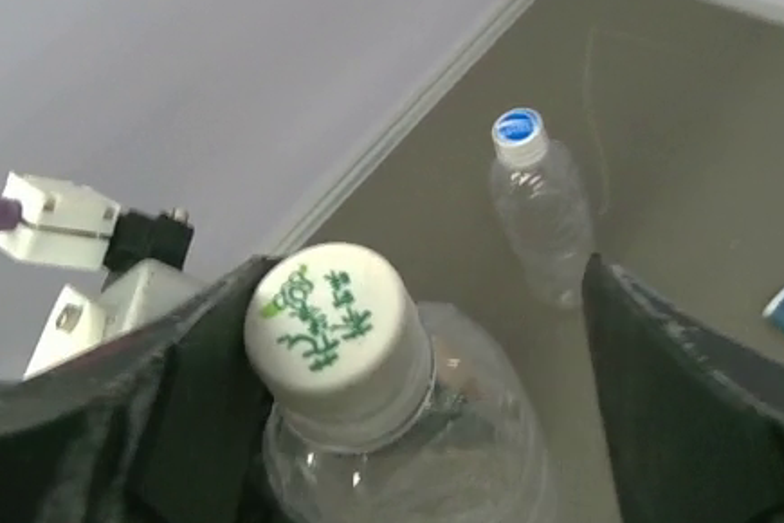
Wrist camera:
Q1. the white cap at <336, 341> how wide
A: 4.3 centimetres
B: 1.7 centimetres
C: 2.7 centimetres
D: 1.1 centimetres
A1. C

